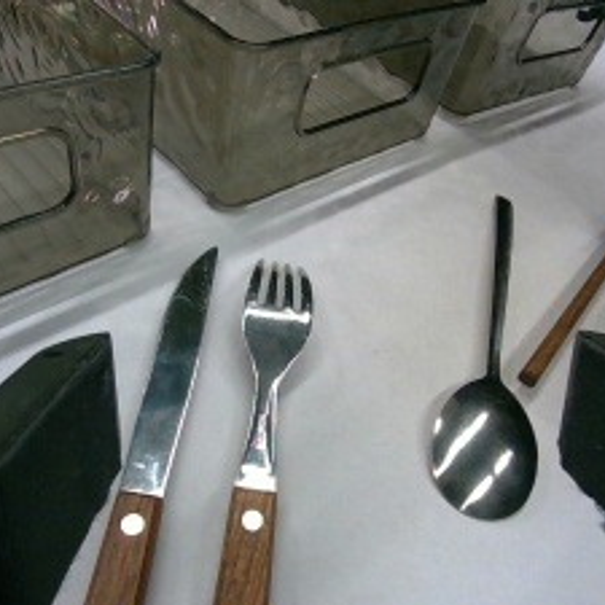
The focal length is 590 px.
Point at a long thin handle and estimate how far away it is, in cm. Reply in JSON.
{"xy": [116, 598], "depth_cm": 14.7}
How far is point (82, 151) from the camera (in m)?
0.186
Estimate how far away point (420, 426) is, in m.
0.208
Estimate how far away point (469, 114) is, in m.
0.353
